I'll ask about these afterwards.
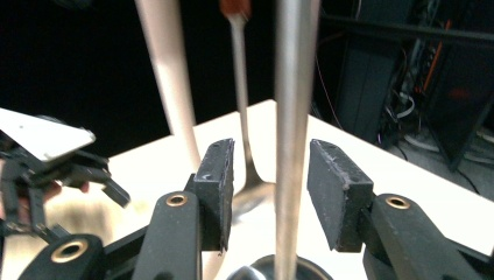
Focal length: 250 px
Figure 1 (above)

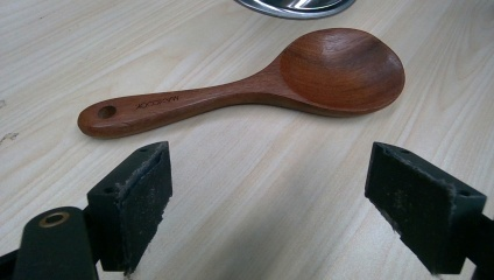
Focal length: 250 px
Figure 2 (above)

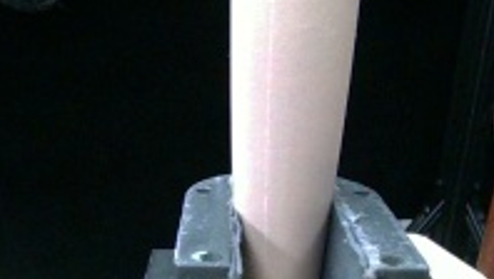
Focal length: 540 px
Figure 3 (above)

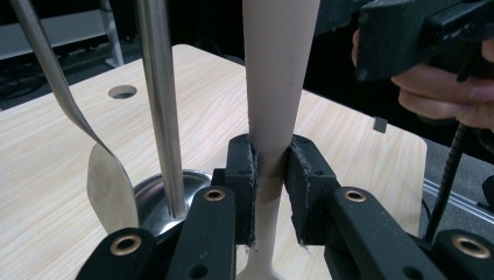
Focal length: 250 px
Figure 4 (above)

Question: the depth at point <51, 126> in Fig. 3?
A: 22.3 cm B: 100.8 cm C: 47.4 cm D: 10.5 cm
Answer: B

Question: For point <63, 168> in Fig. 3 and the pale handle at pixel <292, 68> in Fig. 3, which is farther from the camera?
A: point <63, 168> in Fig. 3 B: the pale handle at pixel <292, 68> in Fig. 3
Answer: A

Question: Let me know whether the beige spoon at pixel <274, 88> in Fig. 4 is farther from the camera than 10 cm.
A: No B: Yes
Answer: A

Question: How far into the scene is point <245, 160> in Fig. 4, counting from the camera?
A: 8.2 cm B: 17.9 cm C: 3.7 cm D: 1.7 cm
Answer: A

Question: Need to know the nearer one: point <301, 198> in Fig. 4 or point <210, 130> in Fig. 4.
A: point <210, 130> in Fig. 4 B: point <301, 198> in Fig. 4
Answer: B

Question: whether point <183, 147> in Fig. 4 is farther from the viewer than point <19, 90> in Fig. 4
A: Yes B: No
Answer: B

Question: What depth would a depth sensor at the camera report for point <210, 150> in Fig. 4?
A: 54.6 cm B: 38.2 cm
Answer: B

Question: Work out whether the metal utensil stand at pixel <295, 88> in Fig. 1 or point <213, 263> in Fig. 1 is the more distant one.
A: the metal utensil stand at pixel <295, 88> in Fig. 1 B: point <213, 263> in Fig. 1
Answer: B

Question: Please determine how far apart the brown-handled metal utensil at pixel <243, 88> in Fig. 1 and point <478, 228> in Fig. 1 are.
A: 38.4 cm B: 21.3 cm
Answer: A

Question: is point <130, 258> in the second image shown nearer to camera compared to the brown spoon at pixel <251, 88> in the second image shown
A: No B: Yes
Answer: B

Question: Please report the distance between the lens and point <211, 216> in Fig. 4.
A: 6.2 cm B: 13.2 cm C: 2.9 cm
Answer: A

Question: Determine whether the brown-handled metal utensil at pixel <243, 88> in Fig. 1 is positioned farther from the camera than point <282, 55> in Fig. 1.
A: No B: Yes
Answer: B

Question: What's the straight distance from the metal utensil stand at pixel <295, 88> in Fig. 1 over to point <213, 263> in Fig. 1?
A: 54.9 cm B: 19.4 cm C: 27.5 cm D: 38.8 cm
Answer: C

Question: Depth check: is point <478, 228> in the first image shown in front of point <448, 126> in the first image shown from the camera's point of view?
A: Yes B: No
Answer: A

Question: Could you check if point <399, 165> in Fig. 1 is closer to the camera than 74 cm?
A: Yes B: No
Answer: A

